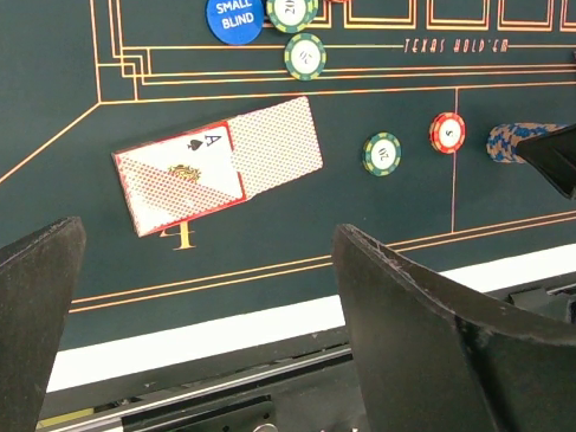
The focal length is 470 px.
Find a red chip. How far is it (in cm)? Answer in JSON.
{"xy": [447, 133], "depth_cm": 45.5}
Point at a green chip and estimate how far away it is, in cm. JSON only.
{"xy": [380, 154], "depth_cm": 43.1}
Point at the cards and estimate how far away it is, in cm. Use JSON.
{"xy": [218, 166], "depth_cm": 36.2}
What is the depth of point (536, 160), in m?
0.42
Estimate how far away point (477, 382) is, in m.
0.07
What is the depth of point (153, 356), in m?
0.39
